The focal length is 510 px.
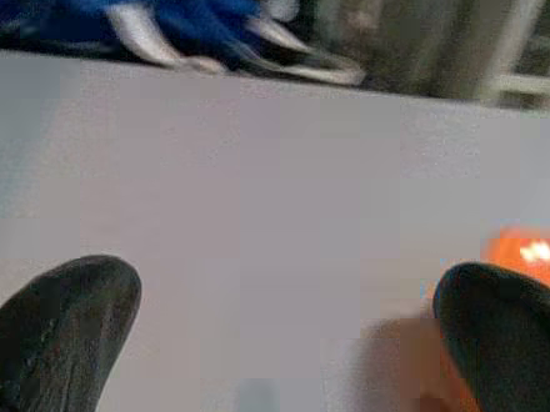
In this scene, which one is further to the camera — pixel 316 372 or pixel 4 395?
pixel 316 372

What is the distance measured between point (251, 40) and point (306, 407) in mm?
651

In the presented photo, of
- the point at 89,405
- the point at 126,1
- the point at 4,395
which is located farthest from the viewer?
the point at 126,1

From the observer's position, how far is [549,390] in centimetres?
7.2

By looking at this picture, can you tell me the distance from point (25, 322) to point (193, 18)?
27.29 inches

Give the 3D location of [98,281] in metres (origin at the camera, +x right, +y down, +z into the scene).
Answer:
(-0.030, 0.013, 0.086)

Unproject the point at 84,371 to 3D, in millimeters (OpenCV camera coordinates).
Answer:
(-30, 26, 77)

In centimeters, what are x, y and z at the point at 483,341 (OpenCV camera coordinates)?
(3.6, 2.4, 9.1)

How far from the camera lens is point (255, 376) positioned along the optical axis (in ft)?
0.741

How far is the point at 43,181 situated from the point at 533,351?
1.058 ft

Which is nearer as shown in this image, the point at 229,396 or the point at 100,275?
the point at 100,275

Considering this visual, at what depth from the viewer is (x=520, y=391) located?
0.078 meters

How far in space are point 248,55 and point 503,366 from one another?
0.702 meters

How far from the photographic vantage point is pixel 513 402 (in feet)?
0.263

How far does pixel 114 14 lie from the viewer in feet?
2.047

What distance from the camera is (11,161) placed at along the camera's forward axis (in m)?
0.347

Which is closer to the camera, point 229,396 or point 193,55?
point 229,396

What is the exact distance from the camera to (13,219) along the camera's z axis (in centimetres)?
29.1

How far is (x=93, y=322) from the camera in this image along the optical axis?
0.267ft

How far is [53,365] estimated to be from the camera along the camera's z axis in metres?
0.065

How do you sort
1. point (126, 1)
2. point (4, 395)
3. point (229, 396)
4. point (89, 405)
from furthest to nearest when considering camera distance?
point (126, 1), point (229, 396), point (89, 405), point (4, 395)
